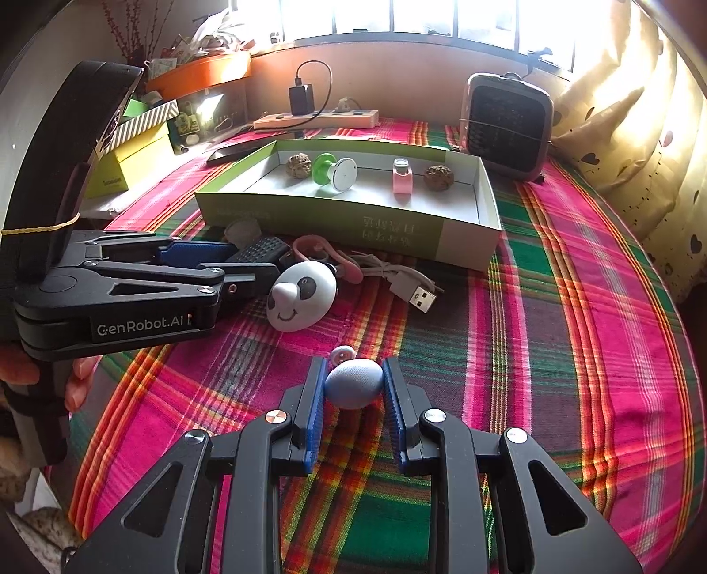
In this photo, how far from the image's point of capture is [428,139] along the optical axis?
39.1cm

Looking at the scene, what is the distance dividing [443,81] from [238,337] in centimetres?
62.4

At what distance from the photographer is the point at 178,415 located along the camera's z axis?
0.113 meters

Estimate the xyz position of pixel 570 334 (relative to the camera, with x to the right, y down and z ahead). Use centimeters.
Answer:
(14.3, 2.5, 13.4)

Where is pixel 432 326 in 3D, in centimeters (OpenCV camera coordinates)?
(4.5, 1.6, 14.7)

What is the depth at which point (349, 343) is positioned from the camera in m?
0.142

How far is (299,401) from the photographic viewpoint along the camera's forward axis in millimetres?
87

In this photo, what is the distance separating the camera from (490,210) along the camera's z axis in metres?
0.175

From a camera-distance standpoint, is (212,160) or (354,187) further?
(212,160)

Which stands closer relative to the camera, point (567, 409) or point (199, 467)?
point (199, 467)

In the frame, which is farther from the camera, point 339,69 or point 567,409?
point 339,69

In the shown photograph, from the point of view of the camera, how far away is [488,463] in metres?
0.062

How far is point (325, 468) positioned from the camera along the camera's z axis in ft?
0.326

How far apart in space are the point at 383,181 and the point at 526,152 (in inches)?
7.32

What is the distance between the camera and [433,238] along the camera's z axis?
163mm

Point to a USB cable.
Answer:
(407,283)

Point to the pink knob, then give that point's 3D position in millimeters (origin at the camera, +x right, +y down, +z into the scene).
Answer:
(343, 352), at (-4, 26, 127)

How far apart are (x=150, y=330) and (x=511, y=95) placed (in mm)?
378

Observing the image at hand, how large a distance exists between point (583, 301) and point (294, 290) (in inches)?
8.10
